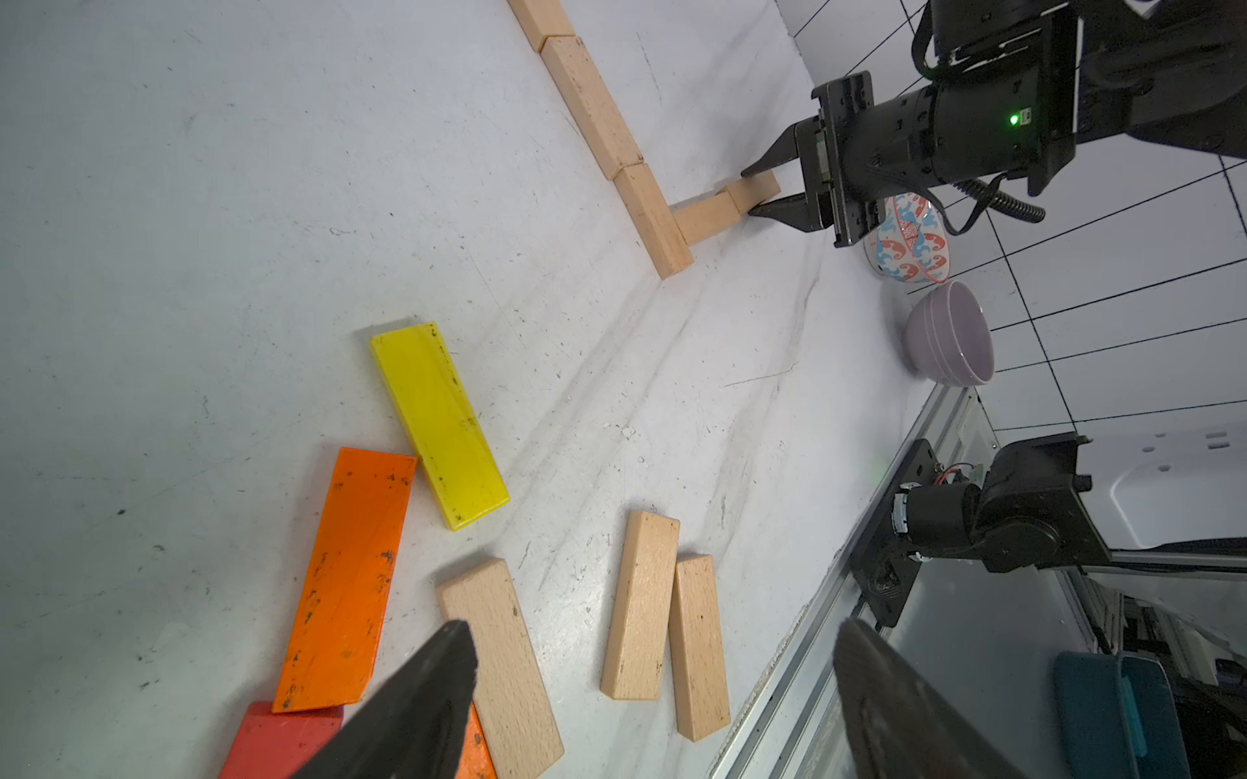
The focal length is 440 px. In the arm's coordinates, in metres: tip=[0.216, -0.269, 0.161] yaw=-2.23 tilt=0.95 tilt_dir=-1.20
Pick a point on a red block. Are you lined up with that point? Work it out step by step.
Red block: pixel (277, 743)
Spot straight below the gripper: (476, 588)
Gap right in the image ≈ -0.062 m
Gap up in the image ≈ -0.043 m
Image right, in the arm's axes = (cos(yaw), sin(yaw)) = (cos(-2.23), sin(-2.23)) = (-0.612, -0.790)
Image up, in the arm's axes = (-sin(yaw), cos(yaw)) = (0.790, -0.612)
Move = gap right × image right + gap up × image up = -0.062 × (-0.612, -0.790) + (-0.043) × (0.790, -0.612) = (0.004, 0.075) m
Goal = tip + move = (0.216, -0.269) + (0.004, 0.075) = (0.220, -0.194) m
Length of the move = √(0.004² + 0.075²) = 0.075 m
Lined up (within 0.02 m)? 0.075 ≥ 0.02, so no
